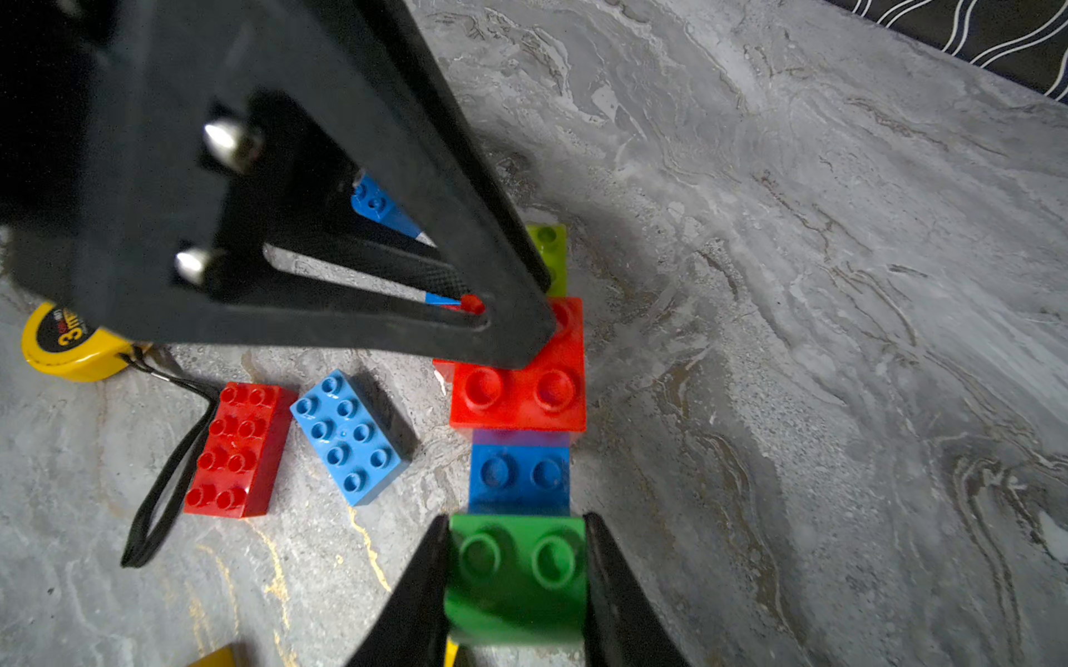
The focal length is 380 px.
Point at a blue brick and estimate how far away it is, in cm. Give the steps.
Location: (518, 476)
Edges: (470, 472), (569, 474)
Size in the image = √((569 - 470)² + (474 - 472)²) = 99 px
Physical size ≈ 2.7 cm
Depth = focal length × physical size / size in the image = 380 × 2.7 / 99 = 10.4 cm
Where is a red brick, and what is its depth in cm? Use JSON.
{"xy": [520, 392], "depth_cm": 8.8}
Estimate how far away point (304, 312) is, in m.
0.072
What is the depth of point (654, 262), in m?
0.252
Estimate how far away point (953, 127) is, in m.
0.285
